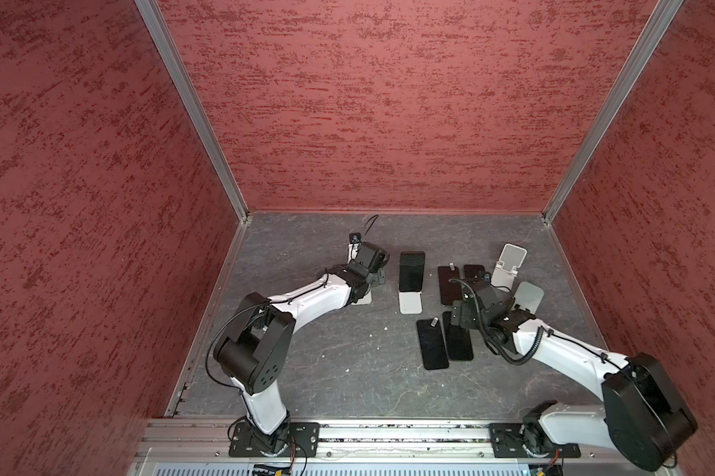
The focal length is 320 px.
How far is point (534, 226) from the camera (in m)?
1.208
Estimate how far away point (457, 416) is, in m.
0.793
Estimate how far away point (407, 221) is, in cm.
121.3
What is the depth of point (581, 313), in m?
0.991
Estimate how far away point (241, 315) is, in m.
0.467
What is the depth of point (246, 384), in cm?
47.3
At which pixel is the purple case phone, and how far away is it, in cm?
(434, 351), 89.1 cm
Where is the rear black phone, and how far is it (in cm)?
(411, 266), 91.8 cm
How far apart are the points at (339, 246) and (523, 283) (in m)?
0.606
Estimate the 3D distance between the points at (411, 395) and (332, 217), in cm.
68.5
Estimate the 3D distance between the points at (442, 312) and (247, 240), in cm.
72.7
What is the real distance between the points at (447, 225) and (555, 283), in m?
0.405
